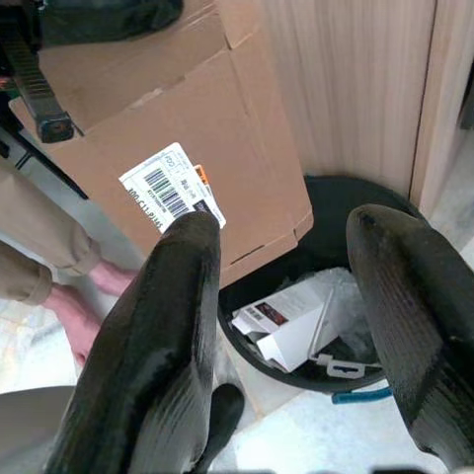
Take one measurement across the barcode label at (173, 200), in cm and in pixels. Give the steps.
Actual size ≈ 4.7 cm
Edge pixels: (149, 218), (201, 180)
Size in pixels = √((201 − 149)² + (218 − 180)²) = 64 px
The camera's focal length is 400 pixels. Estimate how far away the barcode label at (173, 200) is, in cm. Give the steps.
Depth = focal length × actual size / size in pixels = 400 × 4.7 / 64 = 29.4 cm
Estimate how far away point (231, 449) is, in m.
0.698
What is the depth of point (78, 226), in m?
0.814
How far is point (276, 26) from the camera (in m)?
0.393
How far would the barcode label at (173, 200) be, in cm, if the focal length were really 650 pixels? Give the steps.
Depth = focal length × actual size / size in pixels = 650 × 4.7 / 64 = 47.7 cm
